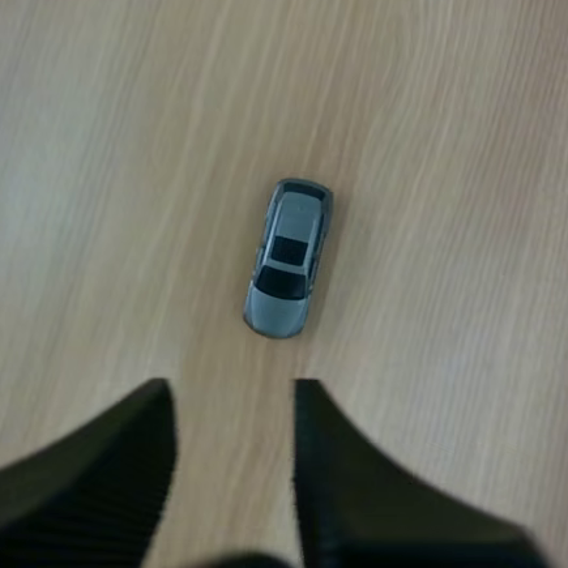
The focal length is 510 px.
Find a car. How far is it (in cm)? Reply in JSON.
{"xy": [289, 257], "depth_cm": 20.7}
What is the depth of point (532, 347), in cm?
23.3
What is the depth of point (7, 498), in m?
0.063
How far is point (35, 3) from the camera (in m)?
0.218
